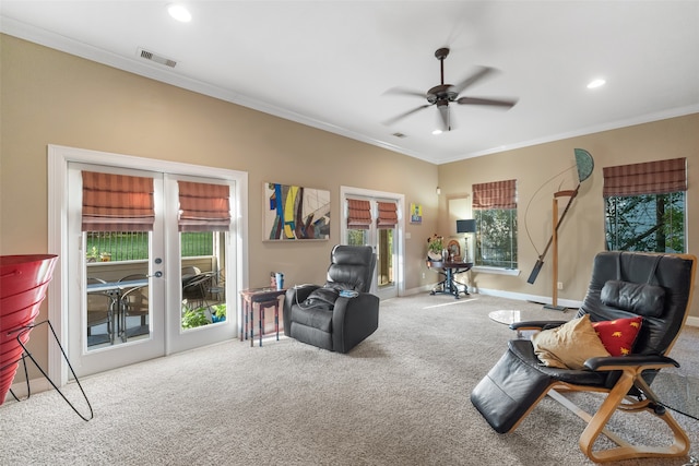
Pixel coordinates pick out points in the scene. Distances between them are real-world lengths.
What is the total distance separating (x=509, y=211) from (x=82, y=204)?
633 cm

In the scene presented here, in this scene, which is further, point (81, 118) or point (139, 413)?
point (81, 118)

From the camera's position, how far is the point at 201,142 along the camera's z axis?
3.31 metres

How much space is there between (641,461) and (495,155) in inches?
207

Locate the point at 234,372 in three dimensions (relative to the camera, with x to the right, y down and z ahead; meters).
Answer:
(-1.06, 1.29, 2.73)

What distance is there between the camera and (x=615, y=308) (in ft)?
7.28

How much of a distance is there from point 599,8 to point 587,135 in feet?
10.8

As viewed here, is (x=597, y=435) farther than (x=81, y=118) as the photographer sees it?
No

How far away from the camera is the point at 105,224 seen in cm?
276

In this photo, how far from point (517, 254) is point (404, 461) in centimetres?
500

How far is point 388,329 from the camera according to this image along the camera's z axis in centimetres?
391

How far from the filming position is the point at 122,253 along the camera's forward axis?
9.50ft

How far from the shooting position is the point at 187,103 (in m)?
3.22

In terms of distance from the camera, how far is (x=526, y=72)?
3109 millimetres

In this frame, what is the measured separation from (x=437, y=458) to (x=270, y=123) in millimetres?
3841

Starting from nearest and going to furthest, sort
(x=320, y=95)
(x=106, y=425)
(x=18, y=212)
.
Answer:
1. (x=106, y=425)
2. (x=18, y=212)
3. (x=320, y=95)

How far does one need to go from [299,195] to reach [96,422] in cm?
299

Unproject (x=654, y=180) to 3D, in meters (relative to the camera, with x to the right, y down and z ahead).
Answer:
(4.37, -0.75, 4.24)

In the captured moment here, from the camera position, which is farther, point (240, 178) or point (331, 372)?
point (240, 178)

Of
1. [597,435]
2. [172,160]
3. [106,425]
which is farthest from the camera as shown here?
[172,160]

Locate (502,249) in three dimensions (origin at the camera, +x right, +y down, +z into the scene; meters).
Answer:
(3.05, 0.33, 5.88)

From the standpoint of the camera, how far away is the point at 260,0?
2.15 m

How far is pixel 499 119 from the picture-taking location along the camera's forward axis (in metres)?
4.38
